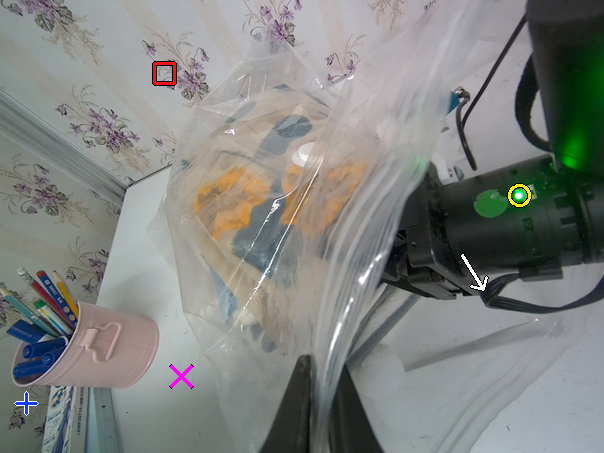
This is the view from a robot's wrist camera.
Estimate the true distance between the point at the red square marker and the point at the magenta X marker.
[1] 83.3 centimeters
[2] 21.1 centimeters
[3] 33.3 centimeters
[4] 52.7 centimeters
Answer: 4
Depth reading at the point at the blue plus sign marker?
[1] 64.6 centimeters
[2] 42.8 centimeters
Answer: 2
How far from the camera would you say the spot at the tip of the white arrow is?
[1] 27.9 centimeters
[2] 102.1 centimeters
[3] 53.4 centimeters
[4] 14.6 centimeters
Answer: 4
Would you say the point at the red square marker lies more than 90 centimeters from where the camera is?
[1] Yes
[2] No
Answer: 2
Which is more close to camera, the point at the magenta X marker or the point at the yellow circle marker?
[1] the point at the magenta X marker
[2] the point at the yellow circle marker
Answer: 2
